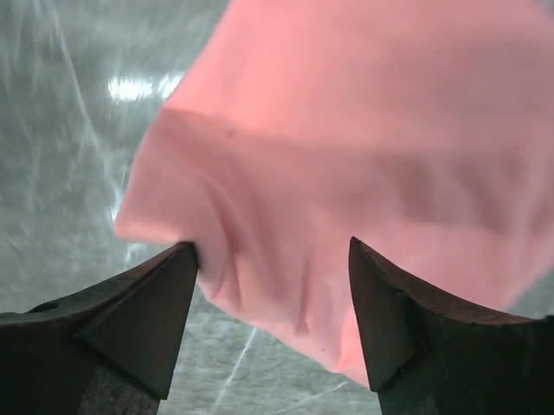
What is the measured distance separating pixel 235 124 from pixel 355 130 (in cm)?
6.4

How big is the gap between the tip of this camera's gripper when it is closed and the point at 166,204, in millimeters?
58

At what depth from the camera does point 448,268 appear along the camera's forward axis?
0.653 ft

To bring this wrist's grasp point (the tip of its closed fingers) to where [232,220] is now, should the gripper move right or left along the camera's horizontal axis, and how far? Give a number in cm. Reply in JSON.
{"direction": "left", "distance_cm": 2.2}

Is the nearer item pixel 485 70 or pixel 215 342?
pixel 485 70

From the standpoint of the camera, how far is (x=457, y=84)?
0.561 ft

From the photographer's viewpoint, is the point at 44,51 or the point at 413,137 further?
the point at 44,51

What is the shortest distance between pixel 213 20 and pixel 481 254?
20.5cm

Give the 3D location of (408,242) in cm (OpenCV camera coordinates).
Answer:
(7.2, 2.1, 19.7)

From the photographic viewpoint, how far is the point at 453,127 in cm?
17.7

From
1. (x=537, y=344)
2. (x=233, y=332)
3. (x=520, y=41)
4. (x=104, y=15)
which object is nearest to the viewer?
(x=537, y=344)

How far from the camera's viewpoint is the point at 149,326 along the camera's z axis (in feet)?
0.32

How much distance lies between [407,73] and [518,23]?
0.05m

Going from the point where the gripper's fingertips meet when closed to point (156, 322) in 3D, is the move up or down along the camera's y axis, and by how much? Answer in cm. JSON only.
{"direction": "down", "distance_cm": 1.7}

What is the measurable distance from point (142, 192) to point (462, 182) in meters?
0.17

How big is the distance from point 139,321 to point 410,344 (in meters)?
0.07

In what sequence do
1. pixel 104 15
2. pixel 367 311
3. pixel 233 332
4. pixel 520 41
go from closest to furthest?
pixel 367 311 < pixel 520 41 < pixel 104 15 < pixel 233 332

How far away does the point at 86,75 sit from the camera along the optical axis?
0.680ft

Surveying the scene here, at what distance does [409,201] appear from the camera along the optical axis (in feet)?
0.62

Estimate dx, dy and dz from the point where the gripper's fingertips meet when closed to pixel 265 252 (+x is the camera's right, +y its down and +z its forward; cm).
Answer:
(-0.5, 0.7, 4.2)

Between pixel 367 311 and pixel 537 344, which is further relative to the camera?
pixel 367 311

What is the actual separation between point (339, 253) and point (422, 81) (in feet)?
0.34

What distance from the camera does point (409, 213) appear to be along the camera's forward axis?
0.19 m

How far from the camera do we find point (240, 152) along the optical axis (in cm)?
18.6

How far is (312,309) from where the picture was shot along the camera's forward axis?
20.6 centimetres

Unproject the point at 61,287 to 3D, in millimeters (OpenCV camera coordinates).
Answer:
(-172, 63, 260)

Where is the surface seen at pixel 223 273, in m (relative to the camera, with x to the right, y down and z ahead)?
(-0.031, 0.036, 0.178)
